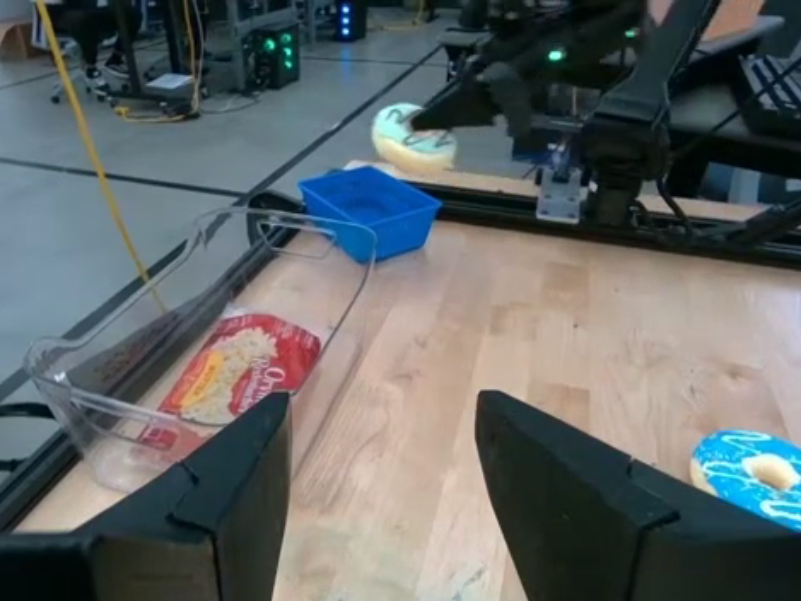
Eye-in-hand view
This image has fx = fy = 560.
Q: If the gripper drifted off the donut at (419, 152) and ended up over the red food packet at (255, 357), which way did it drift, right or left? Answer in JSON.
A: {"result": "left"}
Q: Which appears later when sweeping across the photo from right to left, the donut or the red food packet at (255, 357)? Answer in JSON.
A: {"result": "the red food packet"}
